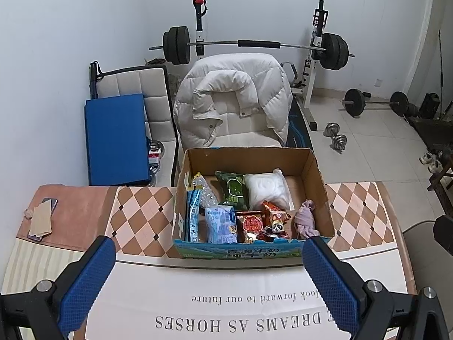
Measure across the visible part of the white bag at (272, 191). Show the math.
Actual size ≈ 10.5 cm
Opposite edges: (248, 196), (288, 188)
Size in the image = √((288 - 248)² + (196 - 188)²) = 41 px
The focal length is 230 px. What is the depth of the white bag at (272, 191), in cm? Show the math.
Depth = focal length · actual size / size in the image = 230 · 10.5 / 41 = 58.9 cm
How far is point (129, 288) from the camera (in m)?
0.465
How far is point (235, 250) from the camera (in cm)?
44.9
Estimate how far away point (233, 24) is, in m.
1.686
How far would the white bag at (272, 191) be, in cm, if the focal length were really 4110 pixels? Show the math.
Depth = focal length · actual size / size in the image = 4110 · 10.5 / 41 = 1052.6 cm
